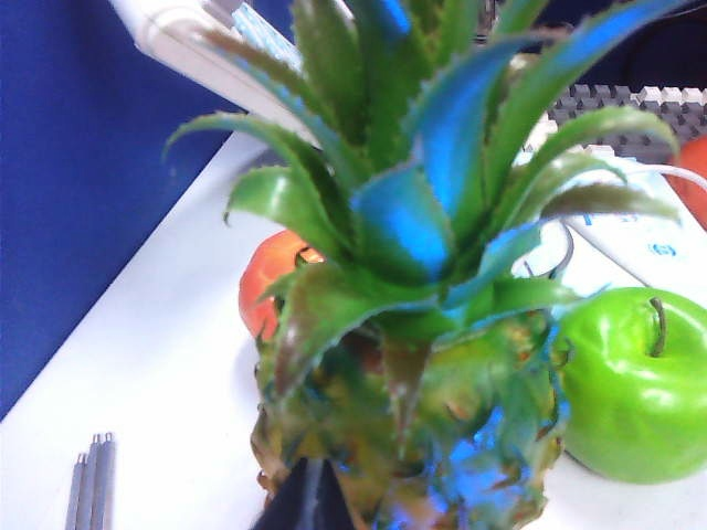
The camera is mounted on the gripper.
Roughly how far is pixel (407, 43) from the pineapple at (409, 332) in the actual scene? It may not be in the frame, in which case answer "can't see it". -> 2.3 in
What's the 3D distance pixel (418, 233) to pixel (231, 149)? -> 15.8 in
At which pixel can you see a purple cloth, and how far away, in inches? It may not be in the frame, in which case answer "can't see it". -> can't see it
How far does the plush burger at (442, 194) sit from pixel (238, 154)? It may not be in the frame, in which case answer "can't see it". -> can't see it
